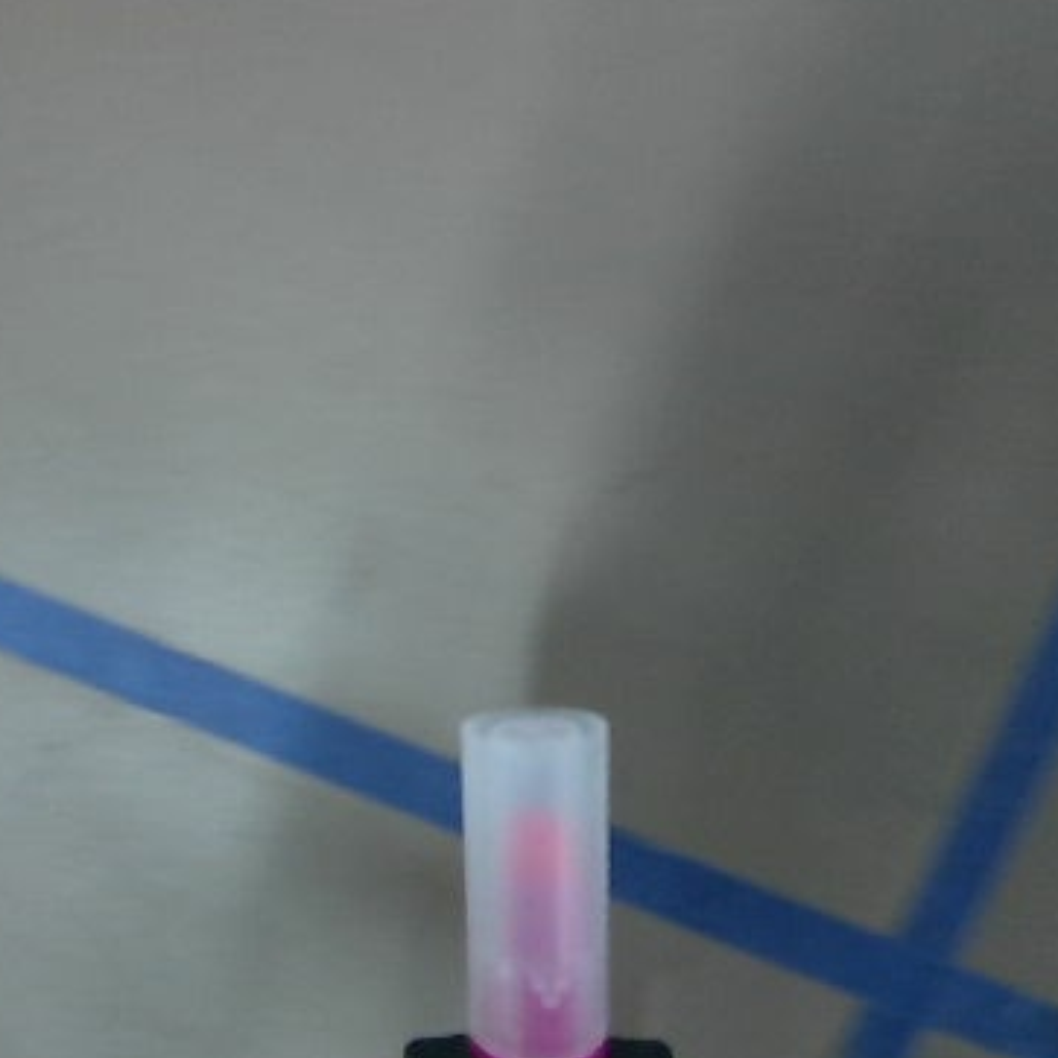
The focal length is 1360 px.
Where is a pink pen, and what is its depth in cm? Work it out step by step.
Location: (530, 764)
Opposite edges: (473, 1023), (604, 1022)
Apparent span = √((604 − 473)² + (1023 − 1022)²) = 131 px
Real span ≈ 1.5 cm
Depth = focal length × real span / apparent span = 1360 × 1.5 / 131 = 15.6 cm
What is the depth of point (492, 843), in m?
0.149
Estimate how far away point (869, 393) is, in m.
0.202
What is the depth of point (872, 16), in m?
0.196
